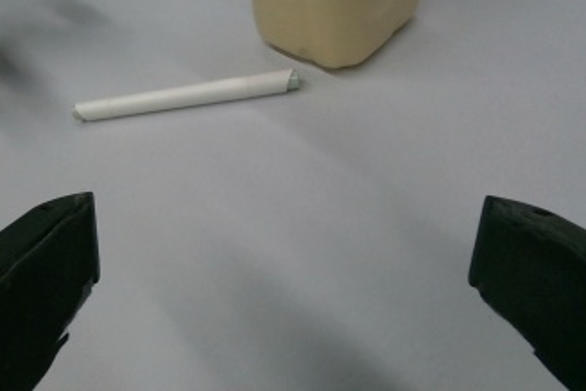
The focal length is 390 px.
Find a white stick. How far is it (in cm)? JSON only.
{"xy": [267, 83], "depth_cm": 22.3}
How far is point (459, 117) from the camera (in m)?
0.189
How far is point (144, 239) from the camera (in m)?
0.191
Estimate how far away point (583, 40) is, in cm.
20.0
